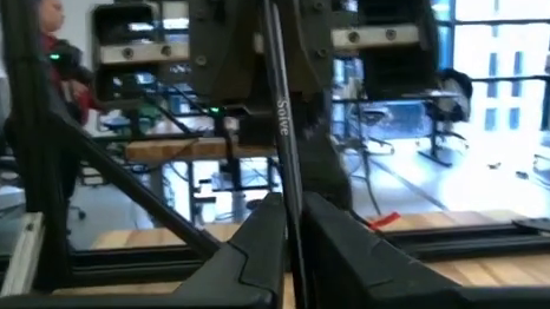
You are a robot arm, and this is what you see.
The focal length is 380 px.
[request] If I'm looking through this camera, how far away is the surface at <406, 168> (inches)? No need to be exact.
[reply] approx. 157 in
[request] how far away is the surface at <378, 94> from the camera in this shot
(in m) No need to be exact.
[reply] approx. 0.20 m
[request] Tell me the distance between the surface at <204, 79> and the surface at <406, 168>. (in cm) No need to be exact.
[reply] approx. 404 cm
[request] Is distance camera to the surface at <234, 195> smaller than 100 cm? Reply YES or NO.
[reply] NO
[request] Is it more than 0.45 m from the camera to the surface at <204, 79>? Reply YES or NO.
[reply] NO
